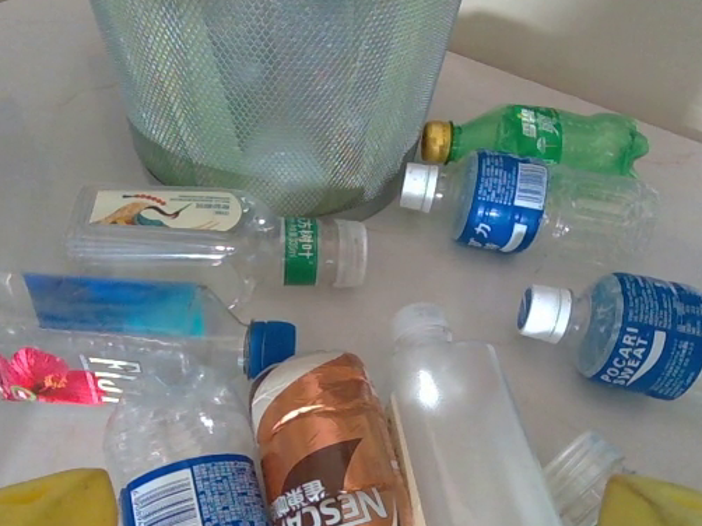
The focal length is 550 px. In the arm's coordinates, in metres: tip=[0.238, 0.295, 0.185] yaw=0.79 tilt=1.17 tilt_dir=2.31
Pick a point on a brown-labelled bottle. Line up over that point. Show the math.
Brown-labelled bottle: at (327, 507)
Going straight down, the gripper lands: below the image
Error right in the image ≈ 0.000 m
Error up in the image ≈ 0.040 m
Image right, in the arm's axes = (cos(yaw), sin(yaw)) = (cos(0.79), sin(0.79)) = (0.704, 0.710)
Image up, in the arm's axes = (-sin(yaw), cos(yaw)) = (-0.710, 0.704)
Move = error right · image right + error up · image up = 0.000 · (0.704, 0.710) + 0.040 · (-0.710, 0.704) = (-0.028, 0.028) m
Goal = tip + move = (0.238, 0.295) + (-0.028, 0.028) = (0.210, 0.323) m
Length of the move = √((-0.028)² + 0.028²) = 0.040 m
Already lined up (within 0.02 m)? 0.040 ≥ 0.02, so no
